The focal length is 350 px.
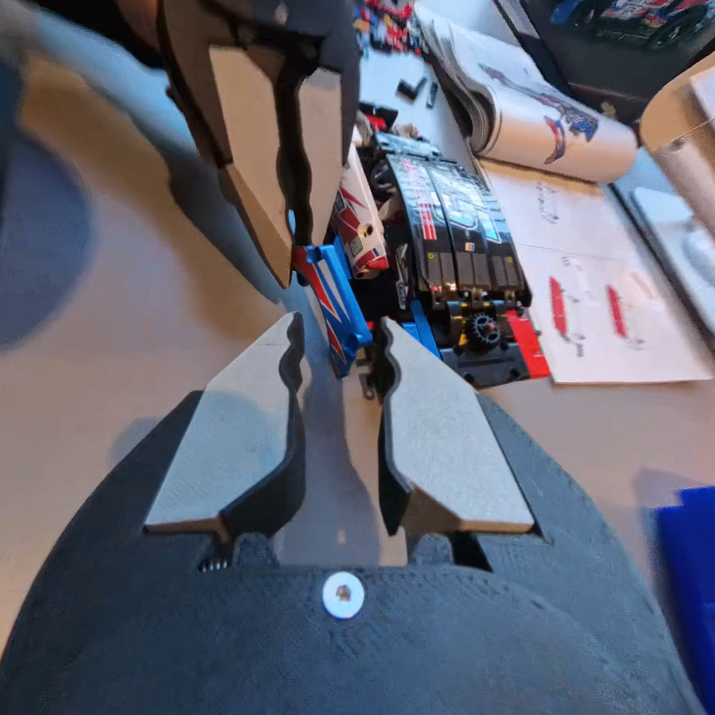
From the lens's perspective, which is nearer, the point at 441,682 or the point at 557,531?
the point at 441,682

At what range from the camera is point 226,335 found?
0.191m

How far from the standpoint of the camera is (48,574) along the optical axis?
53 mm

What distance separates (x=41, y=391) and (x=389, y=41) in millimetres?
468

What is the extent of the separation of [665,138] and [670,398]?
0.281 metres

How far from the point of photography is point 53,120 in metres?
0.204

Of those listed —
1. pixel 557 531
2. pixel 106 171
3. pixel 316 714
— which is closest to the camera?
pixel 316 714

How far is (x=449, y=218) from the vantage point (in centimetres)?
19.3

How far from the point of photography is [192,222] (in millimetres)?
212

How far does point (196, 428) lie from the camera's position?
0.264ft

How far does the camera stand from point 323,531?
17.1cm

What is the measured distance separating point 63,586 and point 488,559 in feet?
0.221

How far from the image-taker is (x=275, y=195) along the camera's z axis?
0.530 feet

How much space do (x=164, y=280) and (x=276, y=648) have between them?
0.636 feet

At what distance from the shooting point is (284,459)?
7.4cm

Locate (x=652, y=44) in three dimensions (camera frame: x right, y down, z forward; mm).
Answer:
(364, -389, 449)

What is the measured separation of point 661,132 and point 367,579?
540mm

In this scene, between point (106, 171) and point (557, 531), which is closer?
point (557, 531)

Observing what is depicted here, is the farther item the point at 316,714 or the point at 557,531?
the point at 557,531

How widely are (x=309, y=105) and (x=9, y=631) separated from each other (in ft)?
0.789

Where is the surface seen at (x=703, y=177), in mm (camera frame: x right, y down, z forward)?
(332, -174, 353)

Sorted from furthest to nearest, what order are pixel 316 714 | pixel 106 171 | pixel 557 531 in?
pixel 106 171 → pixel 557 531 → pixel 316 714

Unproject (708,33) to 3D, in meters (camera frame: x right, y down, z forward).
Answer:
(0.383, -0.355, 0.400)
